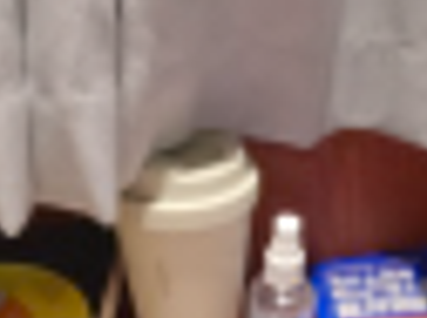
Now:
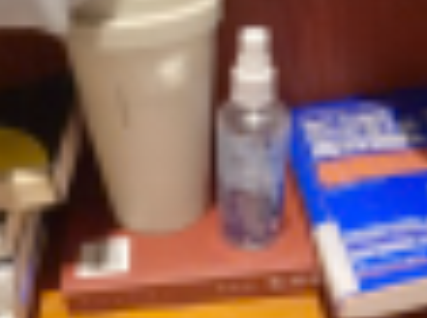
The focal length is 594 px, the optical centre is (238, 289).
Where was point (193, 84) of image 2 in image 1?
[228, 259]
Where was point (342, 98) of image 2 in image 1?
[368, 253]
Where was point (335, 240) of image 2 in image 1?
out of view
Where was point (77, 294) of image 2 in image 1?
out of view
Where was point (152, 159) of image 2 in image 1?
out of view
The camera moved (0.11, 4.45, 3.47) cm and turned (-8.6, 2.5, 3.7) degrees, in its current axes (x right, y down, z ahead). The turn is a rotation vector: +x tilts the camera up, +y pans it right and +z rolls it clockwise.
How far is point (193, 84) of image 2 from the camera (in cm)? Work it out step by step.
Match in image 1: (228, 259)
Lens distortion: too large to triangulate
Estimated depth ~ 32.1 cm
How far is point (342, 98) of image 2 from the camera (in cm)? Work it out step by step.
Match in image 1: (368, 253)
Lens distortion: too large to triangulate
Estimated depth ~ 46.5 cm
